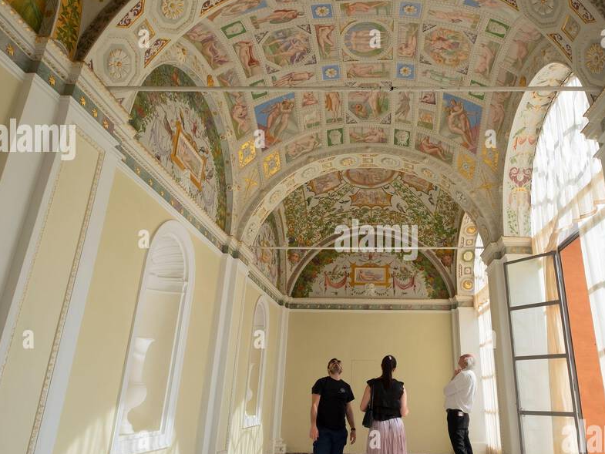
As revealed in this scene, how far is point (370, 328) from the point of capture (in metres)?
12.7

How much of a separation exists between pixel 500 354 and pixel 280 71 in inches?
233

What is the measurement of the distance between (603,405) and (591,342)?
1429mm

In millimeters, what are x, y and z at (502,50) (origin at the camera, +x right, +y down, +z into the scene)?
(2991, -2590, 6127)

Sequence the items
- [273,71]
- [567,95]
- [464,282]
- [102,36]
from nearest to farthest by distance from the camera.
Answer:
[102,36], [567,95], [273,71], [464,282]

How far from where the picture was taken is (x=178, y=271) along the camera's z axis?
22.4ft

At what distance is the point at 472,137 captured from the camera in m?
7.61

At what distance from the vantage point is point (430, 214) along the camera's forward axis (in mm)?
11489

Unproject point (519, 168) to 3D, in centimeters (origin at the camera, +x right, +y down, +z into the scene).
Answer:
(378, -102, 693)

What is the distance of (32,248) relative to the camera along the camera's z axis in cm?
371

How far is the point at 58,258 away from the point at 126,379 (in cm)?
191

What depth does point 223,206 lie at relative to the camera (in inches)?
323

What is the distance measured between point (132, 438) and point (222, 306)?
2782mm

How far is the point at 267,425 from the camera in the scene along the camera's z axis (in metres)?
11.1

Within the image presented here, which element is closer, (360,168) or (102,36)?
(102,36)

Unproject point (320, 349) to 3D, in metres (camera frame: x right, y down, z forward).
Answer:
(0.61, 3.80, 12.71)

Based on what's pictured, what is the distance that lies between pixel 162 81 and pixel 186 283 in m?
2.83

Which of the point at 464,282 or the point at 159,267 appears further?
the point at 464,282

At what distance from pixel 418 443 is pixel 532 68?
32.9 ft

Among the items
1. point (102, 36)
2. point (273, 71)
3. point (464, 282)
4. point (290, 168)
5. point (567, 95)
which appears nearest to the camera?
point (102, 36)

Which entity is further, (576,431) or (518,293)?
(518,293)

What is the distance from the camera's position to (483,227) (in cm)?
744

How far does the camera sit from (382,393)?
16.7 ft
